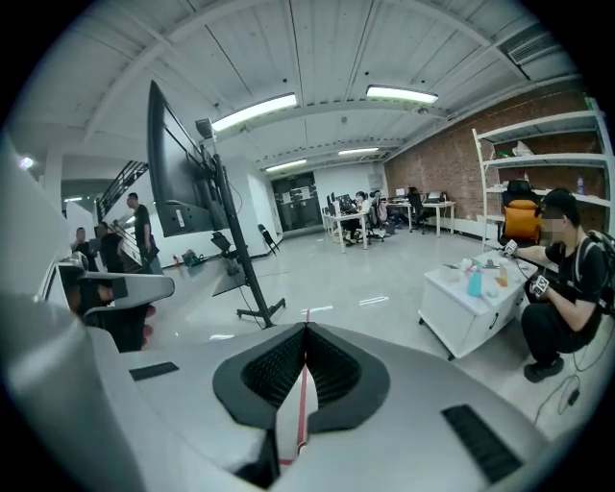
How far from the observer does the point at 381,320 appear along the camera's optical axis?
111.1 centimetres

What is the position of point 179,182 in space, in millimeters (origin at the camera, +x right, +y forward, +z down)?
(-506, 429, -276)

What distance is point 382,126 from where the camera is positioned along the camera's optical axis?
9.169ft

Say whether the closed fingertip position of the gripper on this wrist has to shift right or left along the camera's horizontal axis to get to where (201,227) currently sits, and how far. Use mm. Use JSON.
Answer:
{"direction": "left", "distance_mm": 455}

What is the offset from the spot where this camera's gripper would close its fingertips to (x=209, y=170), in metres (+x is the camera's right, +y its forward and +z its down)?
(-0.573, 0.595, -0.537)

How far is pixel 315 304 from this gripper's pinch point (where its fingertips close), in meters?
1.532

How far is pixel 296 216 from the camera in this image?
18.208 feet

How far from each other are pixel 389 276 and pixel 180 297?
11.860 feet

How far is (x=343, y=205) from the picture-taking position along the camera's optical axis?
275.2 centimetres

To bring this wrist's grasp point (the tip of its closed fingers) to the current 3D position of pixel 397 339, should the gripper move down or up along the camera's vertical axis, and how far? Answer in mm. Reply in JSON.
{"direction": "down", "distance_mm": 591}

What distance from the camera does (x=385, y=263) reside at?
6.999 ft

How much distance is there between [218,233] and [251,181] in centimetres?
168.1

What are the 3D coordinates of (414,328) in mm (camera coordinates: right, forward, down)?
(837, 918, 596)

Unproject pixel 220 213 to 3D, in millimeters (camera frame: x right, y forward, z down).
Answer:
(-588, 879, -259)

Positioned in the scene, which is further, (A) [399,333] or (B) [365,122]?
(B) [365,122]

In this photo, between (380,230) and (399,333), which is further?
(380,230)

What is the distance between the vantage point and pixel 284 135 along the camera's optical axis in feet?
9.408

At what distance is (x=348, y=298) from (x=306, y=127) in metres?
3.509

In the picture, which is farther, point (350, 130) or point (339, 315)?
point (350, 130)

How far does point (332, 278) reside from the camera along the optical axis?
2.056 m

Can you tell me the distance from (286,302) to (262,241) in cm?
258.4

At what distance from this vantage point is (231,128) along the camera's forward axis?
2011 mm

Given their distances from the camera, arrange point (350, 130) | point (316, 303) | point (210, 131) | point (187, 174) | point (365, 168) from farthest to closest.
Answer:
point (365, 168) → point (350, 130) → point (316, 303) → point (210, 131) → point (187, 174)

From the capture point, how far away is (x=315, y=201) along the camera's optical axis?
5387 millimetres

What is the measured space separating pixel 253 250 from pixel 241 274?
9.892 feet

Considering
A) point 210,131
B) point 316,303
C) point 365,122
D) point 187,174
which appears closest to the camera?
point 187,174

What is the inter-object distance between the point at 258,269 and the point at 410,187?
13.536ft
